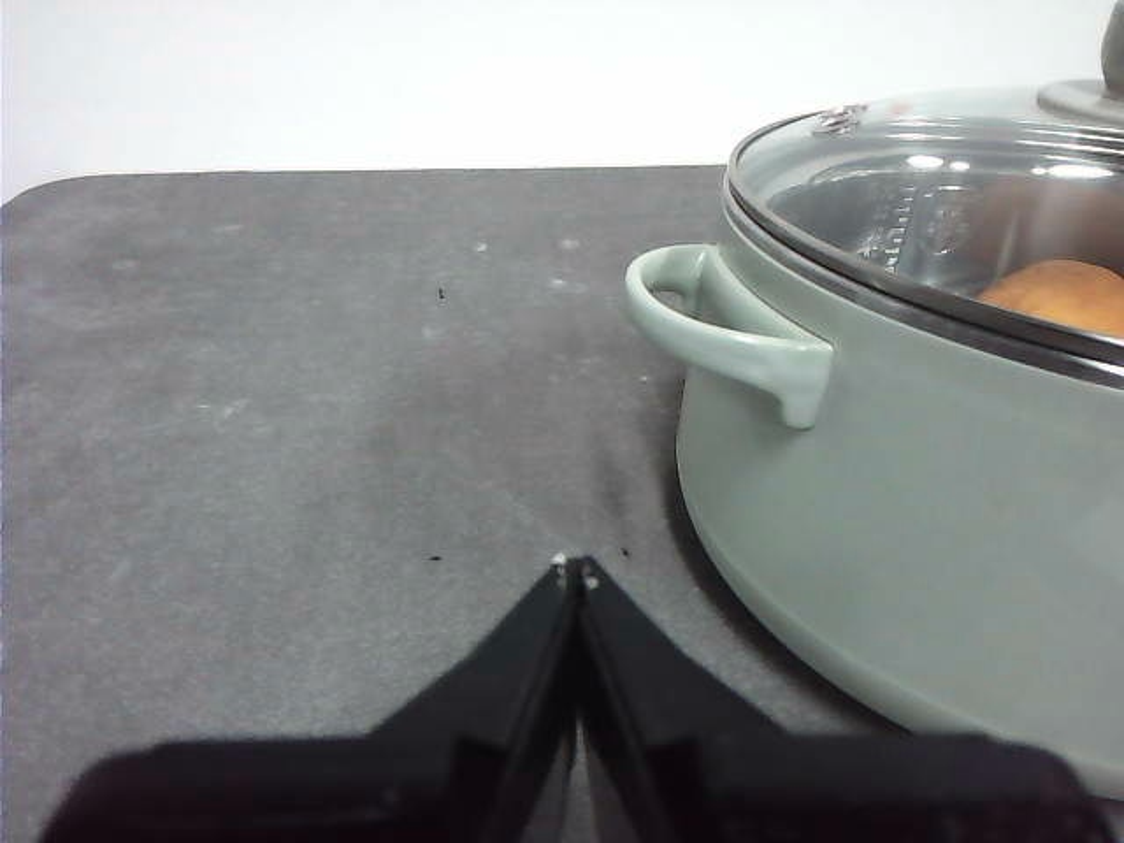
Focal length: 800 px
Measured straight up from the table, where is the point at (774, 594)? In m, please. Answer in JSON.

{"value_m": 0.033}

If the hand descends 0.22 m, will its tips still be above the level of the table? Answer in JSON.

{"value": false}

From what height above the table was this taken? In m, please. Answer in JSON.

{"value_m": 0.207}

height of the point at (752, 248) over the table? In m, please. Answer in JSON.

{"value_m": 0.127}

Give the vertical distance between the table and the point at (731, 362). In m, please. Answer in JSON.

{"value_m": 0.112}

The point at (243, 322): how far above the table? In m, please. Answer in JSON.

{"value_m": 0.000}

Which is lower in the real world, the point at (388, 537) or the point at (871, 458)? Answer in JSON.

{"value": "point at (388, 537)"}

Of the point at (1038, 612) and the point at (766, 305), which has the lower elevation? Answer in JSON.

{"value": "point at (1038, 612)"}

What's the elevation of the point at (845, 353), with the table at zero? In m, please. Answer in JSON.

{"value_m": 0.117}

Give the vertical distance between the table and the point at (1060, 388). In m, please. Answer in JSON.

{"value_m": 0.127}

